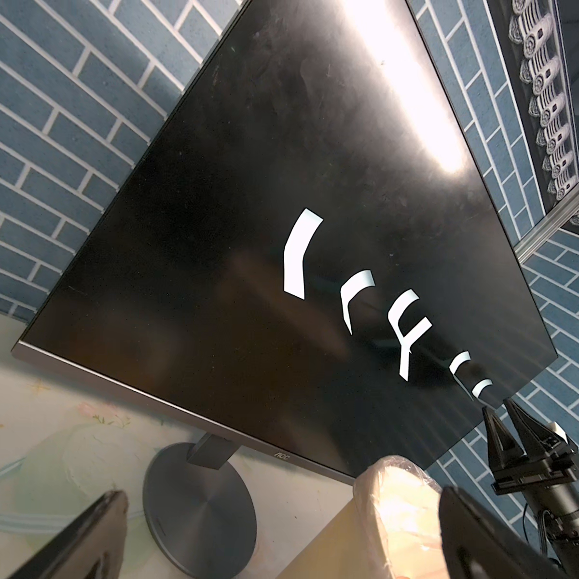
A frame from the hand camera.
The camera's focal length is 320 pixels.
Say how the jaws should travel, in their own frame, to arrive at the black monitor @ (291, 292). 0.8cm right; 3.5cm down; 21.0cm forward
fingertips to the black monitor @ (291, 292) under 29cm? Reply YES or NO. YES
